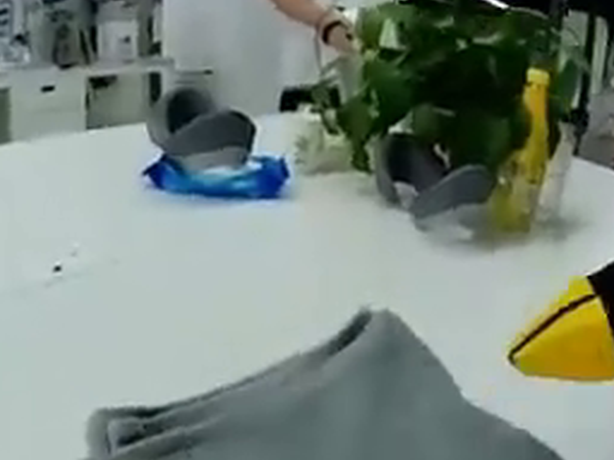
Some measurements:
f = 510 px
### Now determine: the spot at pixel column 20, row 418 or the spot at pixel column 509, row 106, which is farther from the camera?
The spot at pixel column 509, row 106

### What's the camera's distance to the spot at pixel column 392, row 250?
20.1 inches

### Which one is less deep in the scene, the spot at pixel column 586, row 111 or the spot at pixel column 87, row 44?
The spot at pixel column 586, row 111

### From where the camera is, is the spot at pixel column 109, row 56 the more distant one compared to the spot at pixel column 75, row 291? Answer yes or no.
Yes

